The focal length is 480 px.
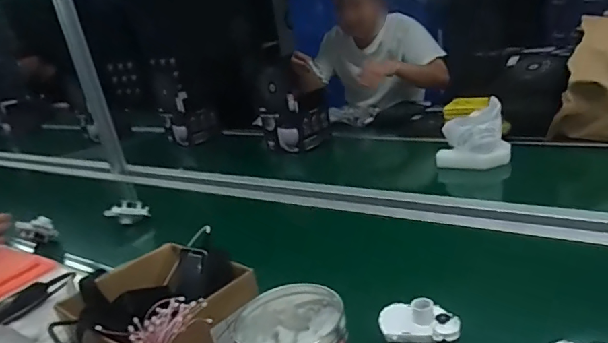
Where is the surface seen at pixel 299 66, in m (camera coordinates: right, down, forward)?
(-0.011, -0.361, 1.676)

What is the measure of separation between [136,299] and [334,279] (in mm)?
866

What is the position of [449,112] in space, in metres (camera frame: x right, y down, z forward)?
(0.426, -0.173, 1.372)

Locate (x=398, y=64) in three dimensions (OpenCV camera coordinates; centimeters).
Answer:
(33.0, -37.2, 165.8)

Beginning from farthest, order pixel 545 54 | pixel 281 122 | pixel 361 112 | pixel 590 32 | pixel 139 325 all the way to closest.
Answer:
pixel 361 112, pixel 281 122, pixel 545 54, pixel 590 32, pixel 139 325

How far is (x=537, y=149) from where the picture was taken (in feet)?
3.819

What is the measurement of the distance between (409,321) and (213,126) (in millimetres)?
1524

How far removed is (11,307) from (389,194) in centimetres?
76.2

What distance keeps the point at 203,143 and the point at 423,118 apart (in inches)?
35.38

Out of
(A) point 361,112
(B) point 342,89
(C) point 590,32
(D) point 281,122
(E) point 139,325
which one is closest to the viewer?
(E) point 139,325

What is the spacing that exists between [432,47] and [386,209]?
946 millimetres

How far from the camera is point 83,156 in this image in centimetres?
213.8

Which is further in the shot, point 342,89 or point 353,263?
point 342,89

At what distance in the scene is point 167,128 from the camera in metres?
1.947

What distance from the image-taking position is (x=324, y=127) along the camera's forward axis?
1591mm

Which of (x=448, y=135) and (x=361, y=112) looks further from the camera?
(x=361, y=112)

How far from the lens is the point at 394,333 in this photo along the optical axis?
0.587 m

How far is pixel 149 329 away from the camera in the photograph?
1.707ft

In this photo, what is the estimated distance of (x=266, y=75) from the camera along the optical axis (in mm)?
1526

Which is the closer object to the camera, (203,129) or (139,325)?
(139,325)

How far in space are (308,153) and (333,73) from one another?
2.033 feet

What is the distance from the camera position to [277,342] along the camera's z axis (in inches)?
24.09

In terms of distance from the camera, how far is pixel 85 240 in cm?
161.3
